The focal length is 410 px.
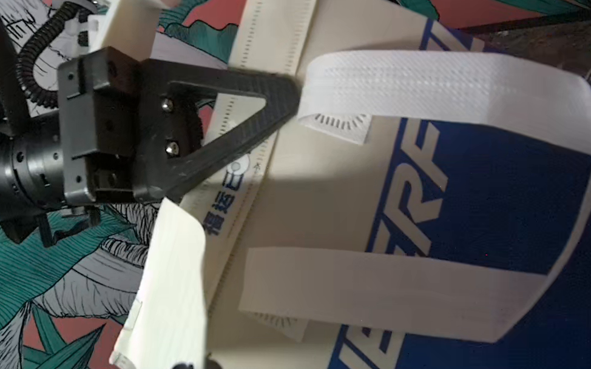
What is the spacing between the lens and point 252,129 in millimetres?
188

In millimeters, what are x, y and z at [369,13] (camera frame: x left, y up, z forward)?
(-33, 77, 203)

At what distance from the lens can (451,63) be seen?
0.188 m

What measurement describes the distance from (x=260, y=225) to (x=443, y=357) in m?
0.097

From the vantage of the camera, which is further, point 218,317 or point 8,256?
point 8,256

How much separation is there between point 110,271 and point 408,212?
21.34 inches

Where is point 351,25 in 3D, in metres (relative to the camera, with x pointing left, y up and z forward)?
(-0.025, 0.071, 0.200)

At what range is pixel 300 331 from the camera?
0.192 meters

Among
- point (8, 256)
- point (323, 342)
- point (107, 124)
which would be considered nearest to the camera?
point (107, 124)

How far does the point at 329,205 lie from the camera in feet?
0.642

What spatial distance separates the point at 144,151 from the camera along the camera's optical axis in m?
0.187

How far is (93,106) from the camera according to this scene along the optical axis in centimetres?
16.6

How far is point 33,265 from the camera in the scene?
1.785 ft

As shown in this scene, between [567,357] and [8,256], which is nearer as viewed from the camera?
[567,357]

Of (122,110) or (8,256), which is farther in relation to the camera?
(8,256)

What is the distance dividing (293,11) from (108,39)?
0.324ft

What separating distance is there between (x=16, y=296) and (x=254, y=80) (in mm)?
563

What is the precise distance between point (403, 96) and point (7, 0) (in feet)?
1.758

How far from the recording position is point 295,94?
0.624 feet

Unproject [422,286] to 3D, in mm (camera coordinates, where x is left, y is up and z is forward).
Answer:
(-52, -41, 206)

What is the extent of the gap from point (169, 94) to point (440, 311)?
15.4 centimetres

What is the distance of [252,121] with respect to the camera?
189 mm

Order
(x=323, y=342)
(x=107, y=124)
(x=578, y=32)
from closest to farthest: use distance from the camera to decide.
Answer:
1. (x=107, y=124)
2. (x=323, y=342)
3. (x=578, y=32)
